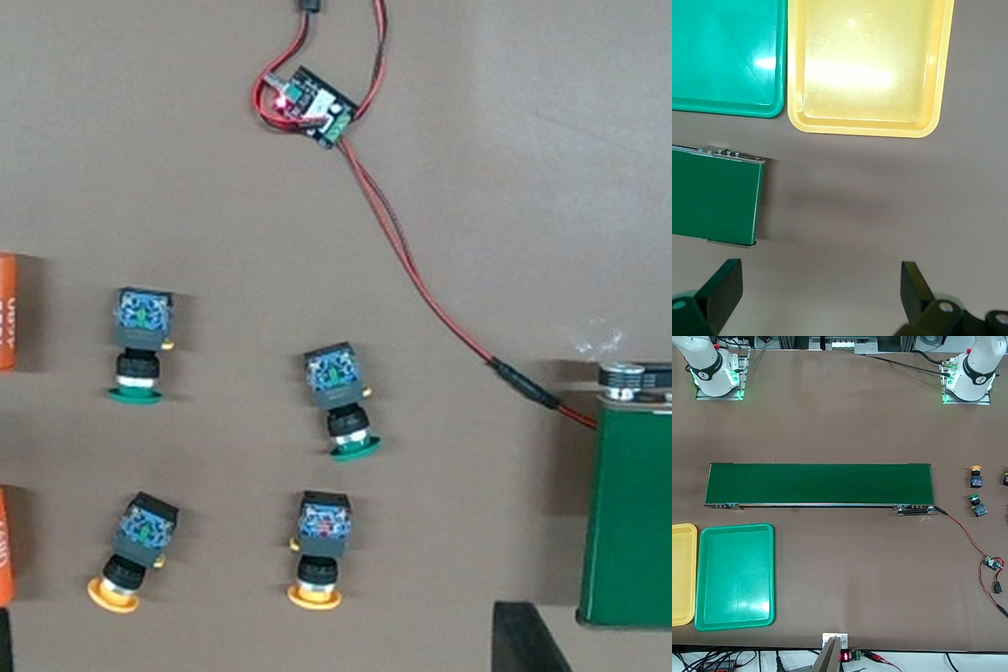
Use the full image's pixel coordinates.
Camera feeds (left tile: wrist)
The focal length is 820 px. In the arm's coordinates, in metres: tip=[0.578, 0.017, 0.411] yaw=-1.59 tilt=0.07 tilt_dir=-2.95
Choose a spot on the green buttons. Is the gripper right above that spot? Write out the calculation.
Green buttons: at (137, 340)
Spot straight below the gripper: (286, 311)
Error right in the image ≈ -0.101 m
Error up in the image ≈ -0.013 m
Image right, in the arm's axes = (cos(yaw), sin(yaw)) = (cos(-1.59), sin(-1.59)) = (-0.019, -1.000)
Image up, in the arm's axes = (-sin(yaw), cos(yaw)) = (1.000, -0.019)
Move = error right · image right + error up · image up = -0.101 · (-0.019, -1.000) + (-0.013) · (1.000, -0.019) = (-0.011, 0.101) m
Target = tip + move = (0.578, 0.017) + (-0.011, 0.101) = (0.567, 0.118) m
Distance to move = √((-0.011)² + 0.101²) = 0.102 m
Lined up (within 0.02 m)? 0.102 ≥ 0.02, so no
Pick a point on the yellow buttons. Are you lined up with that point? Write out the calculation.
Yellow buttons: at (137, 543)
Spot straight below the gripper: (286, 311)
Error right in the image ≈ -0.109 m
Error up in the image ≈ -0.157 m
Image right, in the arm's axes = (cos(yaw), sin(yaw)) = (cos(-1.59), sin(-1.59)) = (-0.019, -1.000)
Image up, in the arm's axes = (-sin(yaw), cos(yaw)) = (1.000, -0.019)
Move = error right · image right + error up · image up = -0.109 · (-0.019, -1.000) + (-0.157) · (1.000, -0.019) = (-0.155, 0.112) m
Target = tip + move = (0.578, 0.017) + (-0.155, 0.112) = (0.423, 0.129) m
Distance to move = √((-0.155)² + 0.112²) = 0.191 m
Lined up (within 0.02 m)? 0.191 ≥ 0.02, so no
